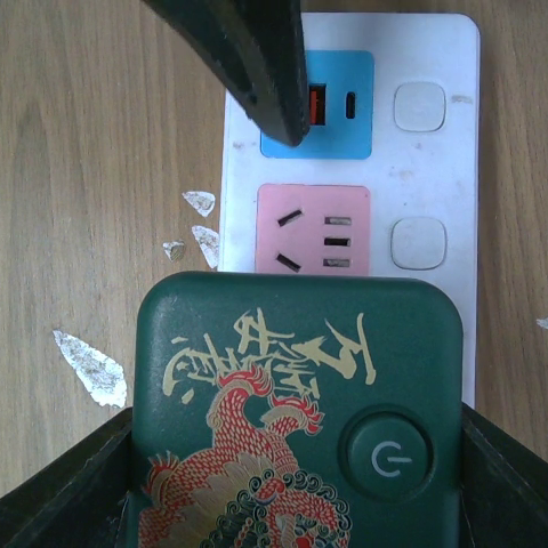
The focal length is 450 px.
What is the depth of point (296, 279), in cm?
7.8
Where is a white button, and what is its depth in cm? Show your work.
Pixel: (419, 99)
Edge pixels: (394, 107), (444, 107)
Span in the image = 444 − 394 = 50 px
Actual span ≈ 1.5 cm
Distance = focal length × actual span / span in the image = 450 × 1.5 / 50 = 13.5 cm
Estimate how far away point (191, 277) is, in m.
0.079
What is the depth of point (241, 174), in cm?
13.6
